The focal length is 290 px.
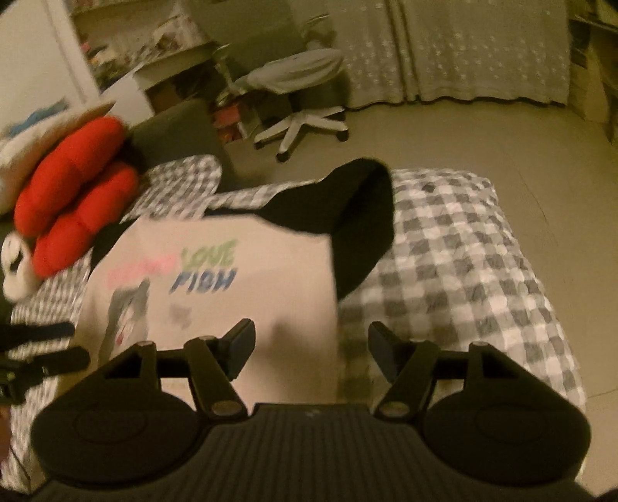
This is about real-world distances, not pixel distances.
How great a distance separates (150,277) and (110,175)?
1.292ft

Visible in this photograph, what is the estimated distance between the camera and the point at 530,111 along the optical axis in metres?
1.17

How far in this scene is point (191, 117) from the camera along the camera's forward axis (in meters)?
0.59

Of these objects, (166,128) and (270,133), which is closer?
(166,128)

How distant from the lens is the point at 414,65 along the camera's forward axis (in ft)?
4.11

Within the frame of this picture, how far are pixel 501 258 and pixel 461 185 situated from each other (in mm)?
110

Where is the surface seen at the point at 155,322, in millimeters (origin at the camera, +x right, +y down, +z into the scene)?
(-145, 62, 238)

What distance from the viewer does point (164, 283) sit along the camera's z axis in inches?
10.82

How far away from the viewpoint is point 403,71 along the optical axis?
1.31 metres

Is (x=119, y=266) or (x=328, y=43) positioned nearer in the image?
(x=119, y=266)

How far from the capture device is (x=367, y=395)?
0.16m

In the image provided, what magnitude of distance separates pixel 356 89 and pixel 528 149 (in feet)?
3.28

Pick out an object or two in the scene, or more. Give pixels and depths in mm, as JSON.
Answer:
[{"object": "swivel chair", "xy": [297, 72], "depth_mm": 1001}]

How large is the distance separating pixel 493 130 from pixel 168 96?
167.4cm

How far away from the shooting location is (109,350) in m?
0.24

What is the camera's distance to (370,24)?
3.785 feet

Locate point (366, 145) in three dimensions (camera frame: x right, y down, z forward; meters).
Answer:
(0.259, -0.505, 1.223)
